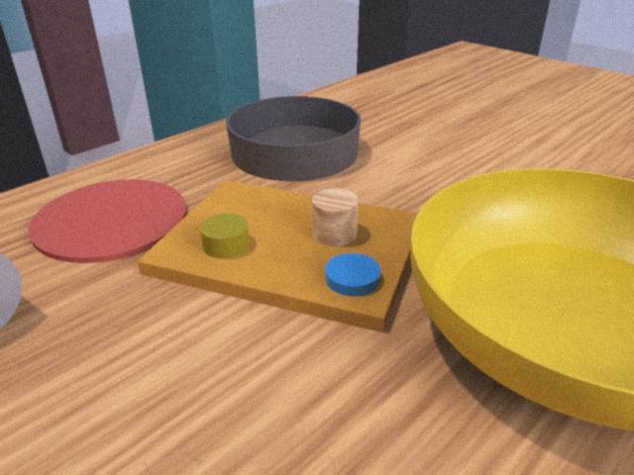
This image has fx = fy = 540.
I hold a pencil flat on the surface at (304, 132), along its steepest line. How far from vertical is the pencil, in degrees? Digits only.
90
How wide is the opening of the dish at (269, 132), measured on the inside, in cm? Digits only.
10
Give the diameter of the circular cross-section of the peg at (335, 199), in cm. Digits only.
3
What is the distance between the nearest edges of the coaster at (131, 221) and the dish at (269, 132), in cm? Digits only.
6
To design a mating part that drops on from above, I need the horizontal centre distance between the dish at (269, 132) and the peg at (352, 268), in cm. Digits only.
19
